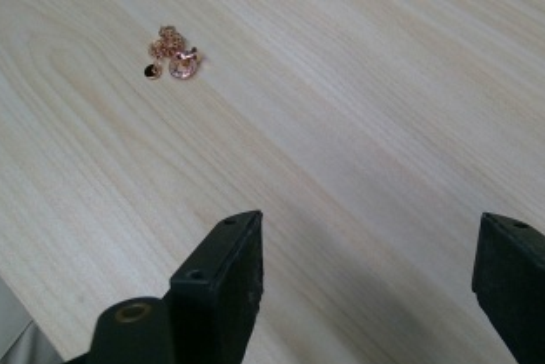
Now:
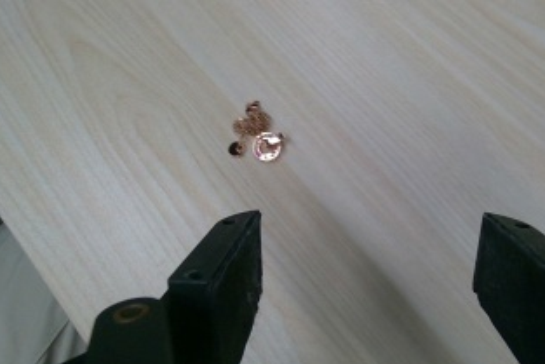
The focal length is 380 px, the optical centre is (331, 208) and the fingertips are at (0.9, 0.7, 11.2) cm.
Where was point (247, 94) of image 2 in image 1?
[161, 20]
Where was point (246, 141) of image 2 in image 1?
[161, 63]
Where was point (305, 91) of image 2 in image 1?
[218, 11]
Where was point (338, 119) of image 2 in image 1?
[253, 33]
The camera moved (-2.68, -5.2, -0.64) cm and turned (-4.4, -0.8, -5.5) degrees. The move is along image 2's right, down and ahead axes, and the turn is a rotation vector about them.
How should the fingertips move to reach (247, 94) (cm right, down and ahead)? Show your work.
Same point in image 1: (161, 20)
Lens distortion: small
Without the rotation = (161, 20) rotated by (4.4, 0.8, 5.5) degrees = (181, -33)
Shift in y = -33 - 94 = -127 px
Pixels from centre = -33 - 208 = -241 px
Depth = (focal length * move down - pixels from centre * move ahead) / shift = (380 * (-5.2) - (-241) * (-0.64)) / (-127) = (-1976 - 154.24) / (-127) = -2130.24 / (-127) = 16.8 cm
Right of the camera = (x - centre x) * depth / focal length = (247 - 331) * 16.8 / 380 = -3.7 cm
Down from the camera = (y - centre y) * depth / focal length = (94 - 208) * 16.8 / 380 = -5.0 cm
Offset = (right, down, depth) - fingertips = (-3.7, -5.0, 16.8) - (0.9, 0.7, 11.2) = (-4.6, -5.7, 5.6) cm
Between the fingers? no
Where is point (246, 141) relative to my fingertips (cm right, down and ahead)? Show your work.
Same point in image 1: (161, 63)
Lens distortion: small
Without the rotation = (161, 63) rotated by (4.4, 0.8, 5.5) degrees = (178, 13)
Shift in y = 13 - 141 = -128 px
Pixels from centre = 13 - 208 = -195 px
Depth = (focal length * move down - pixels from centre * move ahead) / shift = (380 * (-5.2) - (-195) * (-0.64)) / (-128) = (-1976 - 124.8) / (-128) = -2100.8 / (-128) = 16.4 cm
Right of the camera = (x - centre x) * depth / focal length = (246 - 331) * 16.4 / 380 = -3.7 cm
Down from the camera = (y - centre y) * depth / focal length = (141 - 208) * 16.4 / 380 = -2.9 cm
Offset = (right, down, depth) - fingertips = (-3.7, -2.9, 16.4) - (0.9, 0.7, 11.2) = (-4.6, -3.6, 5.2) cm
Between the fingers? no
